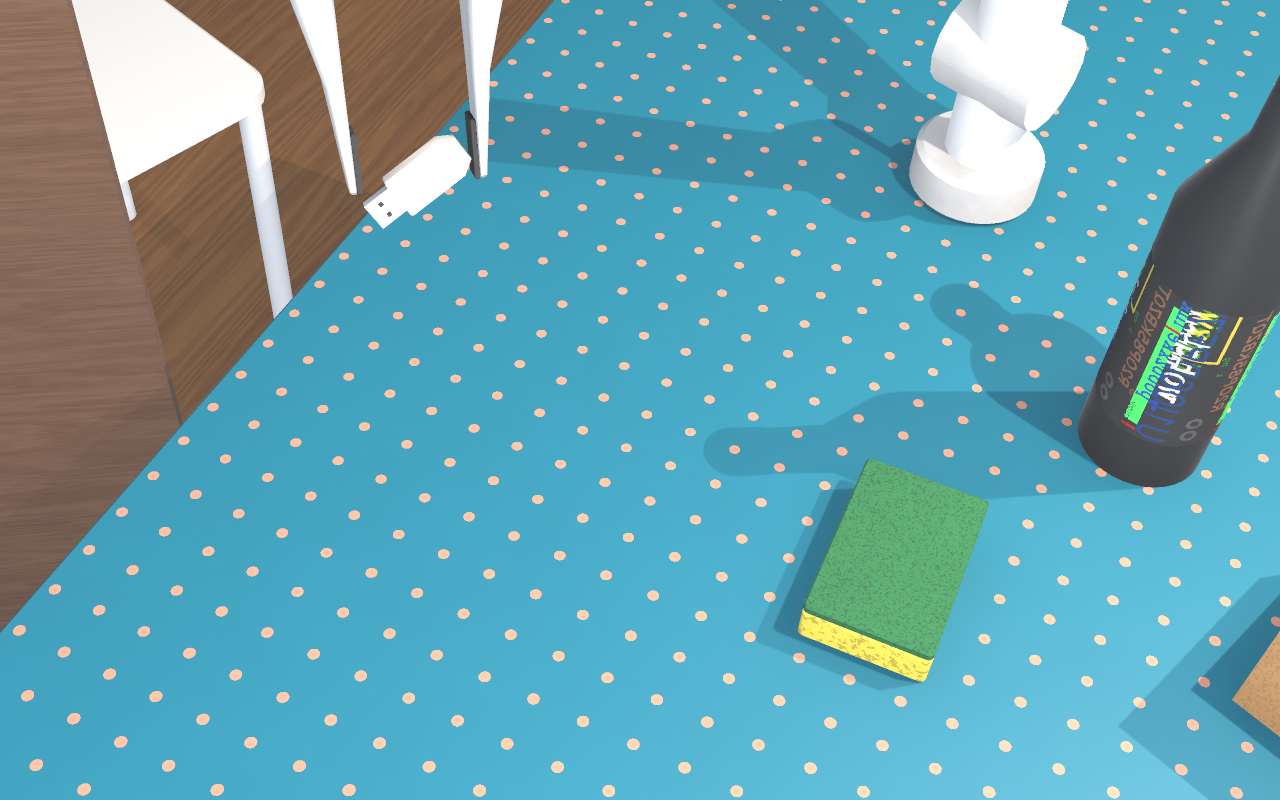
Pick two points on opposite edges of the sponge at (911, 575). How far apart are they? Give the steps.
Actual span ~ 7.3 cm
Edges: (830, 545), (957, 592)
Span in pixels = sqrt((957 - 830)**2 + (592 - 545)**2) = 135 px
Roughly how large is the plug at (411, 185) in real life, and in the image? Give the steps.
Actual span ~ 4.4 cm
Edges: (372, 216), (462, 146)
Span in pixels = sqrt((462 - 372)**2 + (216 - 146)**2) = 114 px
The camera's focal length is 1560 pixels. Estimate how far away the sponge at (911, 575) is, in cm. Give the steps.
Depth = focal length * actual span / span in pixels = 1560 * 7.3 / 135 = 84.4 cm
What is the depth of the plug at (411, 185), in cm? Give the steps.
Depth = focal length * actual span / span in pixels = 1560 * 4.4 / 114 = 60.2 cm
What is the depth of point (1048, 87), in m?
1.00
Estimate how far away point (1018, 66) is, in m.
0.99
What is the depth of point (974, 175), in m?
1.06
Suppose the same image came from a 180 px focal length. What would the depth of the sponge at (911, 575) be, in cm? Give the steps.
Depth = focal length * actual span / span in pixels = 180 * 7.3 / 135 = 9.7 cm
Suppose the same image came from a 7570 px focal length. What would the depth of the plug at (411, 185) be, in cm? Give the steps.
Depth = focal length * actual span / span in pixels = 7570 * 4.4 / 114 = 292.2 cm
